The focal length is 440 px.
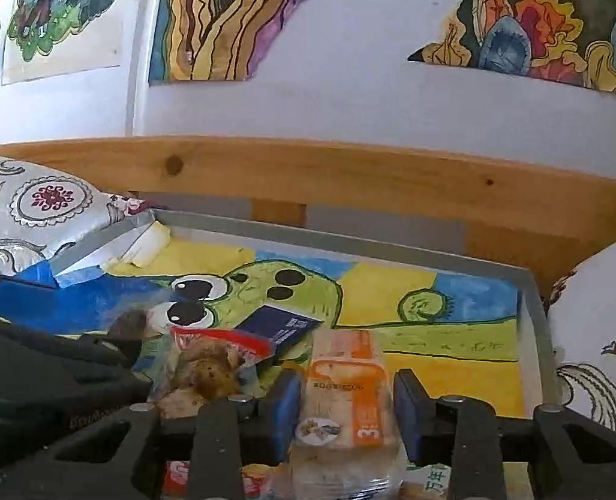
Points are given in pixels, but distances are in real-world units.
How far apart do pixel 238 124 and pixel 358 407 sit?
38.7 cm

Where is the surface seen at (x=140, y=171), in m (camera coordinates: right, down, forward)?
(-0.170, -0.080, 0.427)

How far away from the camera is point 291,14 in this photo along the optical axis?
0.42 meters

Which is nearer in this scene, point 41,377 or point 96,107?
point 41,377

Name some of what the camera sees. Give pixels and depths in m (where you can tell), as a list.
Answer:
- dark blue box (282, 324): 0.298 m
- orange-and-clear packet (342, 392)

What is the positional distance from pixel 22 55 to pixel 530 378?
740 millimetres

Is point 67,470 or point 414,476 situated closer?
point 67,470

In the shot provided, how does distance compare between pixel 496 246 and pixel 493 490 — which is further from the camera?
pixel 496 246

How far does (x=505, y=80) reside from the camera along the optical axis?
0.38m

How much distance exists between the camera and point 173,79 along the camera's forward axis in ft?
1.54

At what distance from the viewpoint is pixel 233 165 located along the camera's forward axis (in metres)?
0.40

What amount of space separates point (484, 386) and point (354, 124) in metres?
0.28

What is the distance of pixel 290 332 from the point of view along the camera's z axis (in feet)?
0.94

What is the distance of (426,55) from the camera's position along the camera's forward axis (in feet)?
1.29

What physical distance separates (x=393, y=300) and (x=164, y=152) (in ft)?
0.85

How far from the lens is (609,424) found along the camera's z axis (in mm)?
163

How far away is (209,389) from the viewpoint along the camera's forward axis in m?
0.19

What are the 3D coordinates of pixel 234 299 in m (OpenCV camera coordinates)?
(-0.056, 0.037, 0.335)
